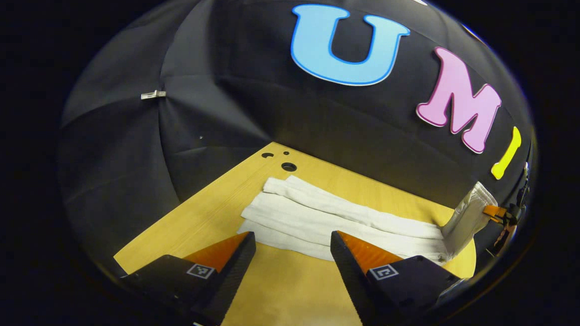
100 cm: is the spot at pixel (228, 123) farther than that from the camera? (yes/no) Answer: No.
78 cm: is the spot at pixel (371, 154) farther than that from the camera? (yes/no) Answer: No.
10 cm: is the spot at pixel (316, 246) farther than that from the camera? (yes/no) Answer: Yes.
12 cm: is the spot at pixel (271, 271) farther than that from the camera? (yes/no) Answer: Yes.
100 cm: is the spot at pixel (408, 191) farther than that from the camera? (yes/no) Answer: No.
21 cm: is the spot at pixel (160, 173) farther than that from the camera? (yes/no) Answer: Yes.
